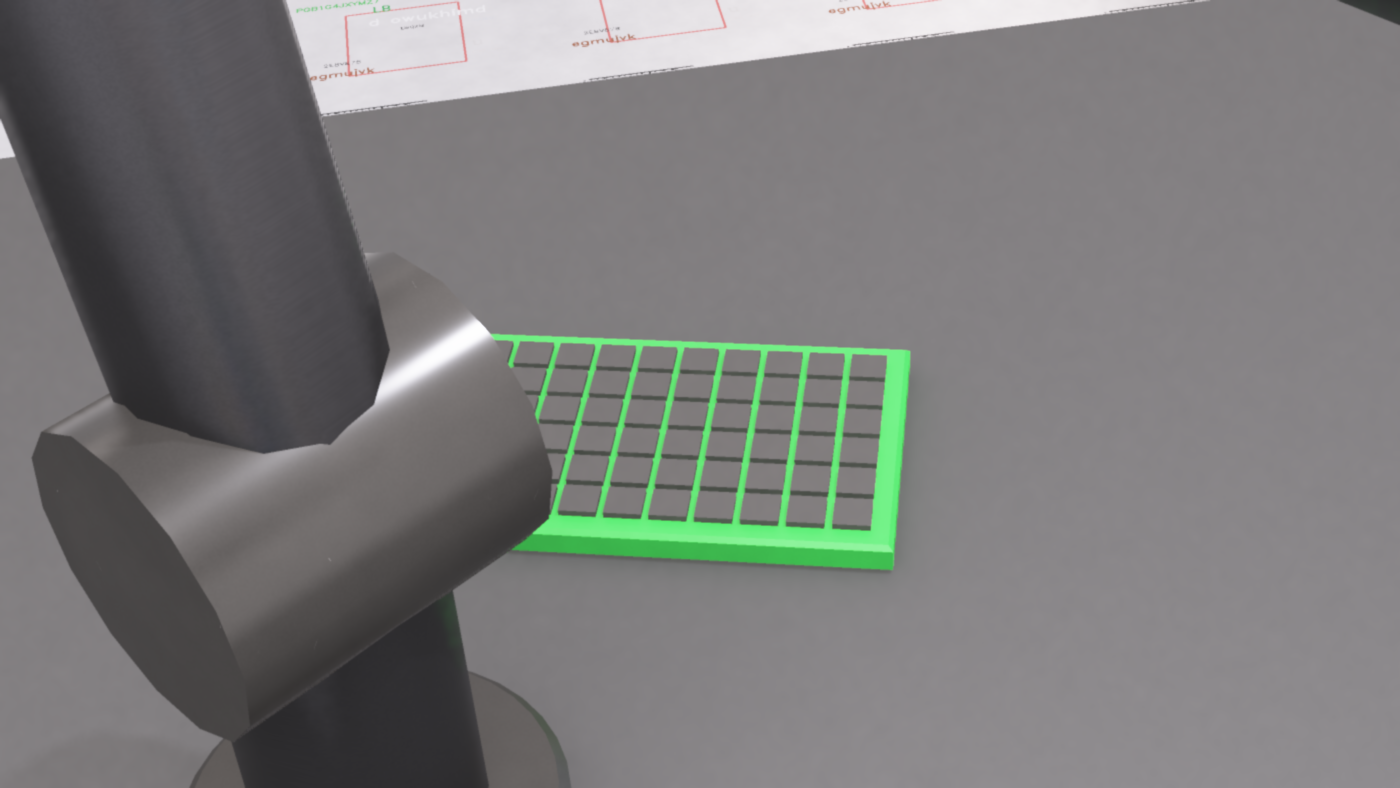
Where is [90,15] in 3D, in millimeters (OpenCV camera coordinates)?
(-149, -92, 507)

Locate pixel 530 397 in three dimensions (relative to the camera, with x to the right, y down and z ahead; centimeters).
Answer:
(-7.5, 0.2, 91.8)

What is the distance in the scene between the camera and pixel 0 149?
2.559 m

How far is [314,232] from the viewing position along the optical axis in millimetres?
562

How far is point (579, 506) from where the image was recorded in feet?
2.828

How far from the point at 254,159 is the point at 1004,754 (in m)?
0.378

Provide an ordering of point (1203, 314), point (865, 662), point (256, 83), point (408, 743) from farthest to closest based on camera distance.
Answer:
point (1203, 314)
point (865, 662)
point (408, 743)
point (256, 83)

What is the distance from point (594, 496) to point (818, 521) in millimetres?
95

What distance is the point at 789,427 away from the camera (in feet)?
2.931

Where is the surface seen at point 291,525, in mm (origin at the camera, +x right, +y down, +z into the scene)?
(-113, 36, 574)

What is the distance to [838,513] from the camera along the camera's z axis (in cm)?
85.0

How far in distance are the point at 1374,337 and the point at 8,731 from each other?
613 millimetres

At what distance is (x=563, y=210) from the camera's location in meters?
1.059

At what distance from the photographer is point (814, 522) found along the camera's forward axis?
0.847m

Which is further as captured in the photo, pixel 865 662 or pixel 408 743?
pixel 865 662

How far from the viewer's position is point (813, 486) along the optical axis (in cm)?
86.4

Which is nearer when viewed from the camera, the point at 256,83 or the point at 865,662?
the point at 256,83

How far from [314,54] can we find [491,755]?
6.832 ft

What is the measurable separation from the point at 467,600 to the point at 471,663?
0.116ft

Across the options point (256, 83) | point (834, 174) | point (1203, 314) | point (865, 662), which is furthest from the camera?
point (834, 174)

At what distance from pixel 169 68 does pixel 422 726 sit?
23.8 cm

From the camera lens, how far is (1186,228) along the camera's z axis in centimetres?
101.7
